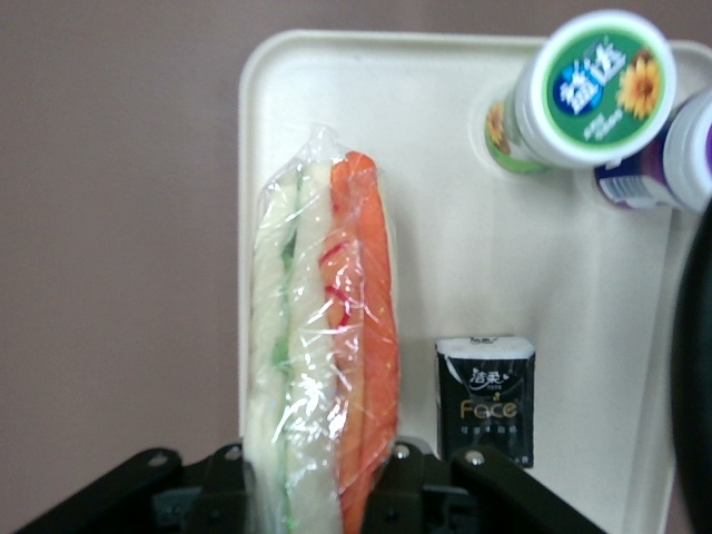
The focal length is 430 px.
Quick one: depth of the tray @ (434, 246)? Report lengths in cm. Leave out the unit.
25.3
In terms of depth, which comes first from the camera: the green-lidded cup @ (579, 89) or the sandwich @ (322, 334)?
sandwich
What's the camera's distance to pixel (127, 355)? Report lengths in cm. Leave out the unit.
27.5
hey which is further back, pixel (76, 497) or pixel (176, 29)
pixel (176, 29)
